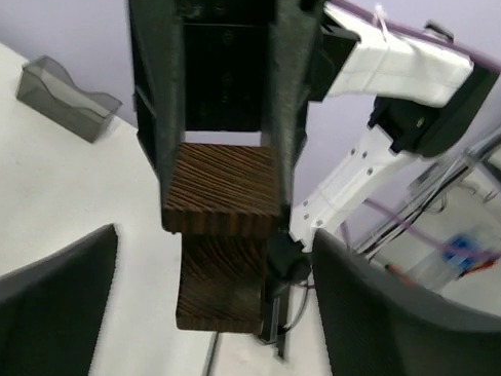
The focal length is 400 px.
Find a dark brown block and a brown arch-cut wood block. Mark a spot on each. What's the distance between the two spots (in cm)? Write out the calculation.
Dark brown block: at (223, 269), depth ~ 13.1 cm
Brown arch-cut wood block: at (221, 202), depth ~ 11.7 cm
Gap in the image plane ~ 2.2 cm
Depth gap = 13.1 - 11.7 = 1.4 cm
Distance = sqrt(gap in the image plane**2 + depth gap**2) = sqrt(2.2**2 + 1.4**2) = 2.6 cm
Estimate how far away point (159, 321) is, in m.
0.534
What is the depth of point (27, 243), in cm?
51.0
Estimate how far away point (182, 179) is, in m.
0.122
